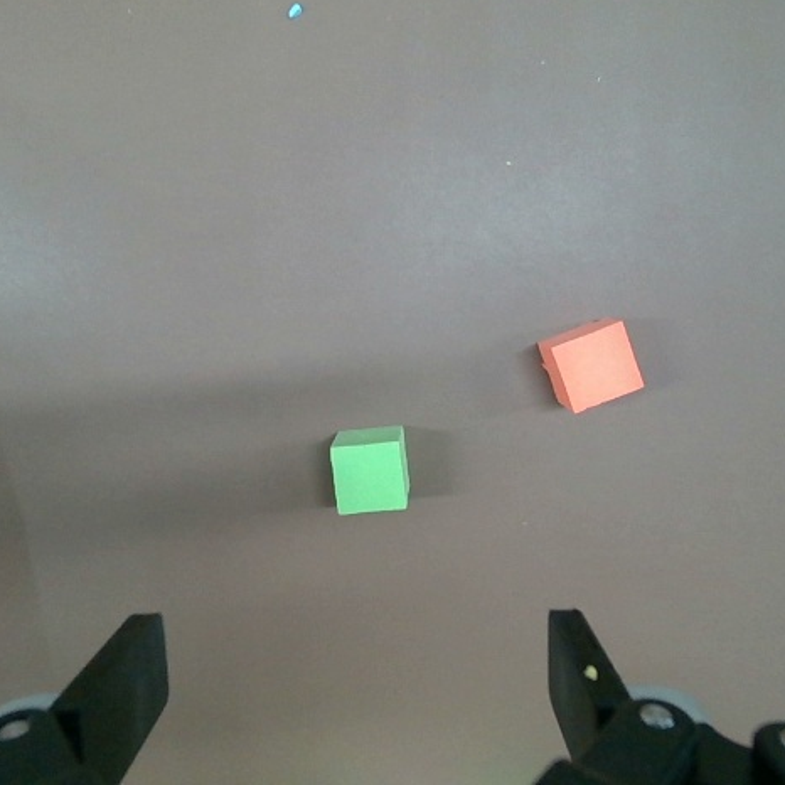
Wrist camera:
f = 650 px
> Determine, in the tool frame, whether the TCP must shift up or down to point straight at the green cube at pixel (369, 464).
Shift down.
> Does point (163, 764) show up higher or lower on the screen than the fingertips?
Point (163, 764) is lower in the picture.
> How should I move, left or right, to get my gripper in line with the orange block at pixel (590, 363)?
Right, I think.
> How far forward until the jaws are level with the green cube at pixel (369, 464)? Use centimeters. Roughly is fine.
38 centimeters from the fingertips.
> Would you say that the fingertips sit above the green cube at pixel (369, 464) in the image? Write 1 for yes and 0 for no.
0.
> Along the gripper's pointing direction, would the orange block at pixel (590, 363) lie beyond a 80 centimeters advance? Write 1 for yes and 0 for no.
0
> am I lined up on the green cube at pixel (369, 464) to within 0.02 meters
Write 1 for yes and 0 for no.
0
